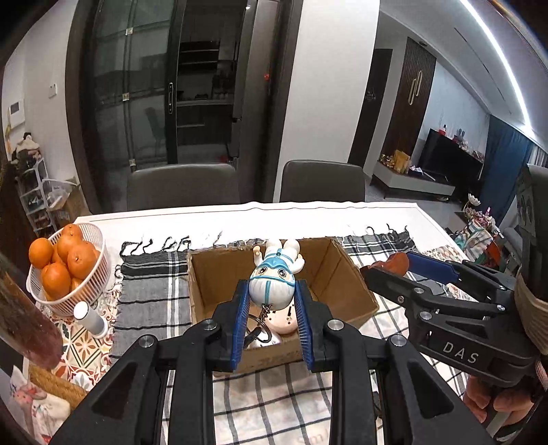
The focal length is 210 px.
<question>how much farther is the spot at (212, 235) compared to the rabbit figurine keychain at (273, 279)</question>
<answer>The gap is 415 mm.</answer>
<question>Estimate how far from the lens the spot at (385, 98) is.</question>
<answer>Somewhere near 2126 mm.</answer>
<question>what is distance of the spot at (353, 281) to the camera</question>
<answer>Close to 295 mm.</answer>
